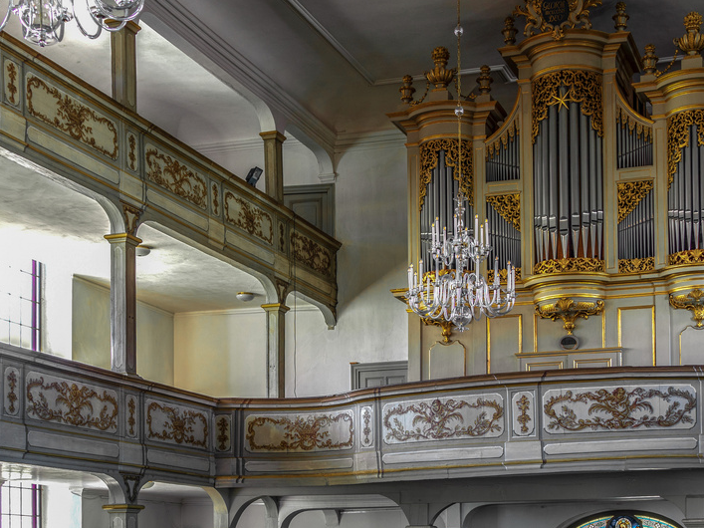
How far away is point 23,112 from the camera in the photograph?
44.9ft

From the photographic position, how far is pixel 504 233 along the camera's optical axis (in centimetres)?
1818

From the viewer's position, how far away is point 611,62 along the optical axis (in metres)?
18.1

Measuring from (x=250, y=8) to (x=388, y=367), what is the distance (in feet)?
19.9

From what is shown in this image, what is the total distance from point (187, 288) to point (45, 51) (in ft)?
15.2

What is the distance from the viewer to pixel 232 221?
18.1 m

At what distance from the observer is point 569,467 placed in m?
15.3

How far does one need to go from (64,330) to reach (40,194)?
486 centimetres

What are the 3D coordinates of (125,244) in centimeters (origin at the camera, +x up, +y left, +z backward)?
(22, 259, -1557)

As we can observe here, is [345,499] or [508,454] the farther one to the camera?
[345,499]

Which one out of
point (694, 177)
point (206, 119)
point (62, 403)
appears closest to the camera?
point (62, 403)

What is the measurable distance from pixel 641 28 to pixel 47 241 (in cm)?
878

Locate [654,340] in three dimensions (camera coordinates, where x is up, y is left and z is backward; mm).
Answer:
(-996, -3918, -17801)

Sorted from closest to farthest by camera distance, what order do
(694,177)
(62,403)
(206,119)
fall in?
1. (62,403)
2. (694,177)
3. (206,119)

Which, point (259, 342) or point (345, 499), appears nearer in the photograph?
point (345, 499)

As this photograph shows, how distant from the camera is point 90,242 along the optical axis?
1866 centimetres

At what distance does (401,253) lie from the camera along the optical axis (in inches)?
831

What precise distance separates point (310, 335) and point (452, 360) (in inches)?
133

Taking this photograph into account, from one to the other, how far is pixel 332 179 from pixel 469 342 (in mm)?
4242

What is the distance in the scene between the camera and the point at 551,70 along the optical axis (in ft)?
59.0

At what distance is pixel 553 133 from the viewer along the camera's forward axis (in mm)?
17979

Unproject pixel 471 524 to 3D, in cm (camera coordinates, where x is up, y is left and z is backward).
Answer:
(-414, -190, -2151)

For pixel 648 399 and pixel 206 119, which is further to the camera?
pixel 206 119
